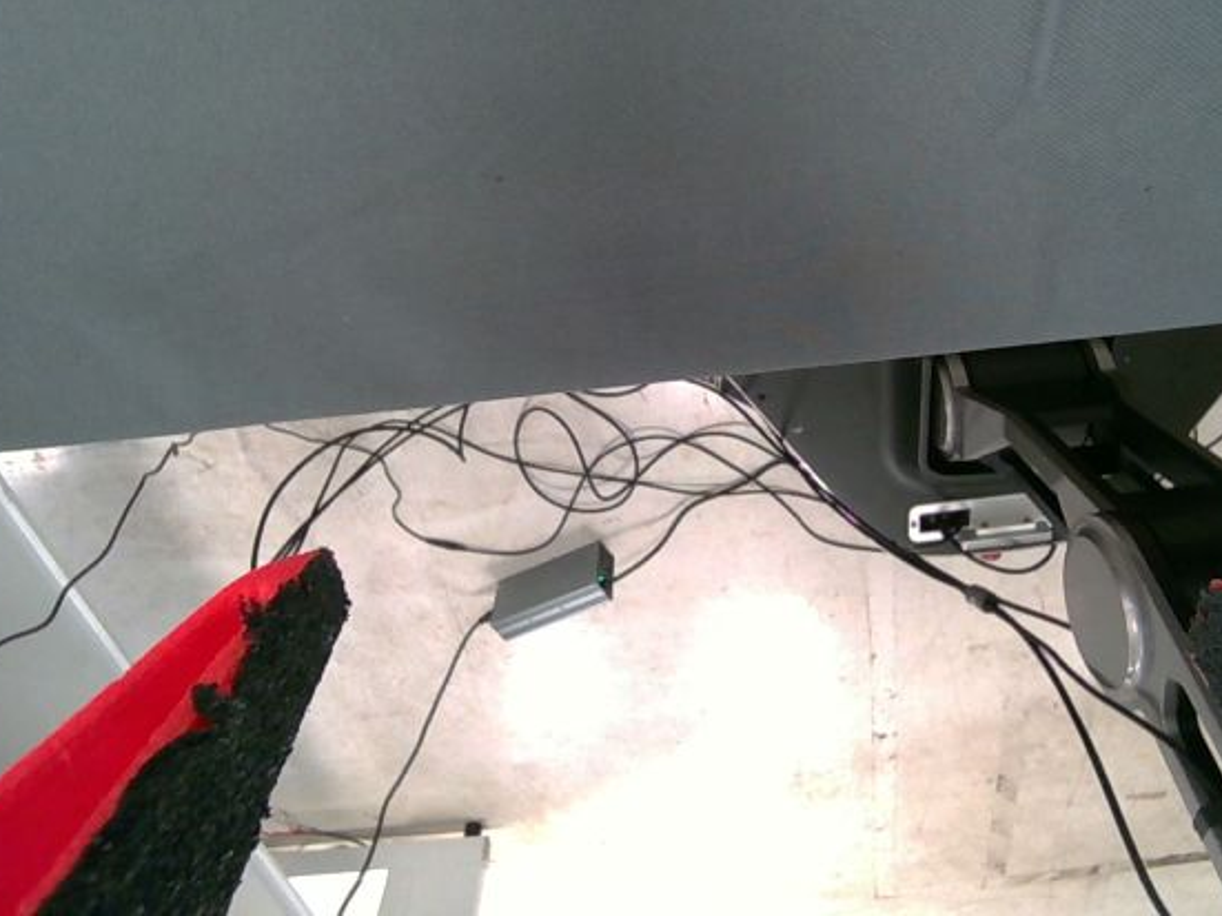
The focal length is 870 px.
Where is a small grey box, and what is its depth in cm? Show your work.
Location: (566, 584)
Endpoints: (494, 613), (613, 566)
Span in pixels = √((613 - 494)² + (613 - 566)²) = 128 px
Real span ≈ 23.1 cm
Depth = focal length × real span / span in pixels = 870 × 23.1 / 128 = 157.0 cm
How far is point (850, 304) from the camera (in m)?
0.23
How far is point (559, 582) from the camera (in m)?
1.50
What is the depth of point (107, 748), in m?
0.06
